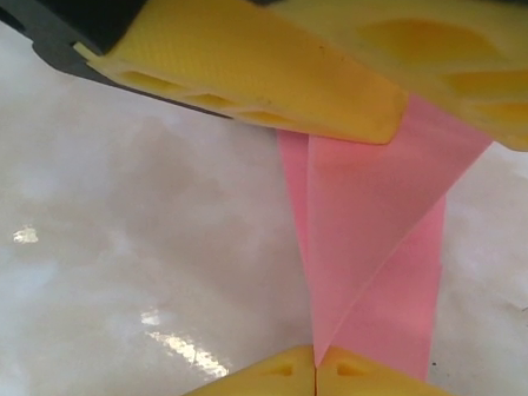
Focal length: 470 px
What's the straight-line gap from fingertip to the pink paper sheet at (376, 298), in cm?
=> 3.2
